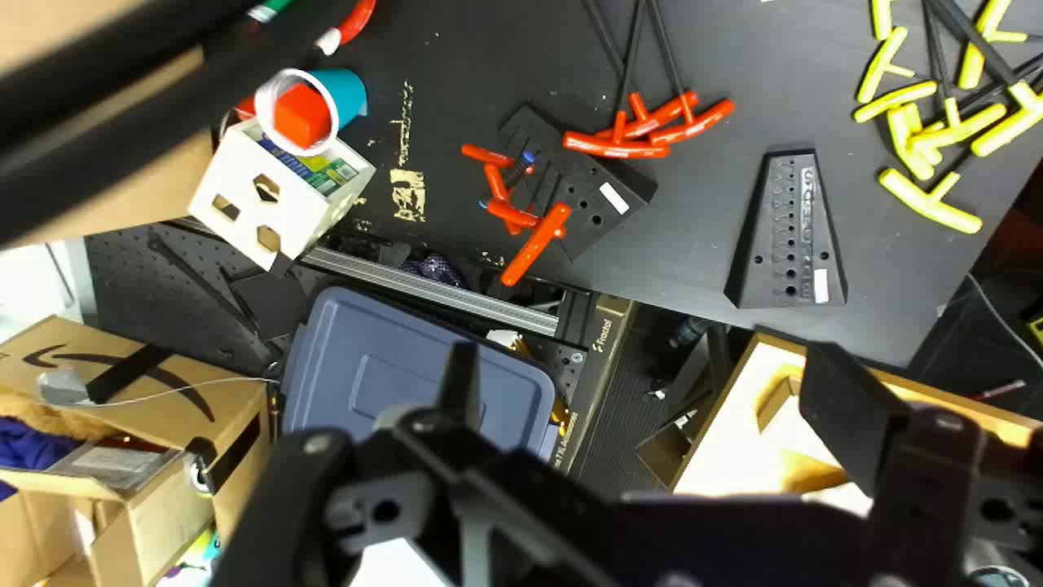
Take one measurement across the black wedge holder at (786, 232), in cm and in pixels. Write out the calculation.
Physical span: about 19.8 cm
Edges: (780, 151), (786, 307)
Apparent span = sqrt((786 - 780)^2 + (307 - 151)^2) = 156 px
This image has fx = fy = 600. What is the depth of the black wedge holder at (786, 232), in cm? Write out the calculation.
Distance from the camera = focal length * physical span / apparent span = 600 * 19.8 / 156 = 76.2 cm
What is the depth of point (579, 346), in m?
0.828
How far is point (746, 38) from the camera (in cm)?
66.8
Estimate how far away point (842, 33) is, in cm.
64.7
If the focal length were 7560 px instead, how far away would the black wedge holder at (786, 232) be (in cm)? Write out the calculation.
Distance from the camera = focal length * physical span / apparent span = 7560 * 19.8 / 156 = 959.5 cm
